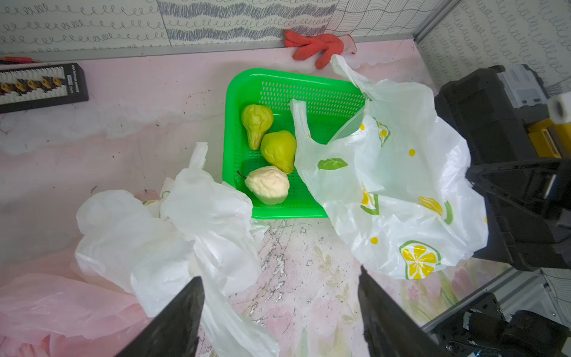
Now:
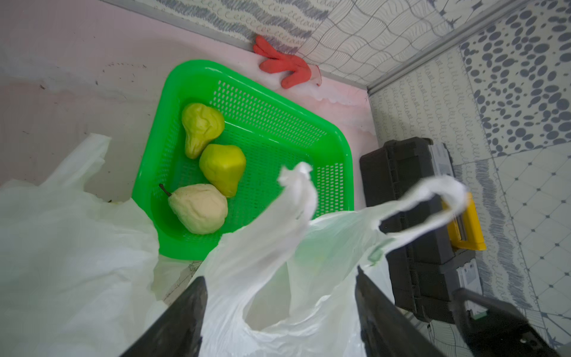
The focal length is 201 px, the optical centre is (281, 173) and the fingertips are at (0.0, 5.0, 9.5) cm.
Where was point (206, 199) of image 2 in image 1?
[271, 175]
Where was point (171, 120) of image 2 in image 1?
[235, 123]
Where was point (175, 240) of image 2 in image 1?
[256, 207]
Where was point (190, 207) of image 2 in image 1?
[261, 183]
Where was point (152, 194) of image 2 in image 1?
[234, 178]
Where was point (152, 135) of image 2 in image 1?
[225, 136]
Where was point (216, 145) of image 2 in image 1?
[271, 134]
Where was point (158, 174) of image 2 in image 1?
[235, 164]
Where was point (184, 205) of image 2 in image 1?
[257, 182]
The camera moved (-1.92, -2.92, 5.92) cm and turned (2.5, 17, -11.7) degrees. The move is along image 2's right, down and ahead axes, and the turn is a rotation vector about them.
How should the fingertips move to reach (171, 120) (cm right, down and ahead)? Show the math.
In image 1: (235, 123)
Lens distortion: small, but non-square pixels can throw off triangulation
Depth ≈ 27.1 cm
Right of the camera ≈ -14.8 cm
Down from the camera ≈ -6.7 cm
From the fingertips = (right, down, depth) - fingertips = (-14.8, -6.7, 27.1) - (0.0, 5.0, 9.5) = (-14.8, -11.7, 17.6) cm
Would the fingertips close on that exact spot? no
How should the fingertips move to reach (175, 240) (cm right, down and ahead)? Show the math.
In image 1: (256, 207)
Lens distortion: small
Corrected for the turn = (256, 207) rotated by (-2.5, -17, 11.7) degrees = (183, 207)
Parallax in y = 207 - 240 = -33 px
Pixels from centre = 207 - 173 = 34 px
Depth = (focal length · move down - pixels from centre · move ahead) / parallax = (201 · (-2.92) - 34 · 5.92) / (-33) = (-586.92 - 201.28) / (-33) = -788.2 / (-33) = 23.9 cm
Right of the camera ≈ -12.7 cm
Down from the camera ≈ 7.4 cm
From the fingertips = (right, down, depth) - fingertips = (-12.7, 7.4, 23.9) - (0.0, 5.0, 9.5) = (-12.7, 2.4, 14.4) cm
Would the fingertips close on that exact spot? no
